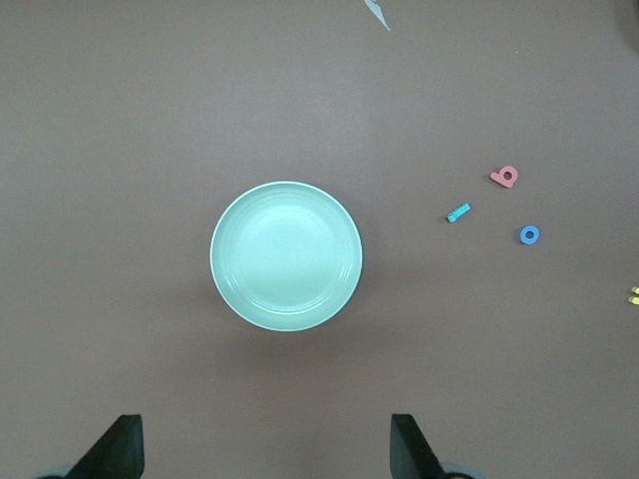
<question>Estimate the straight-line distance from the gripper tips to the green plate at column 285, row 254. I need it in centimetres. Roughly is fine. Just the number.</question>
<answer>41</answer>
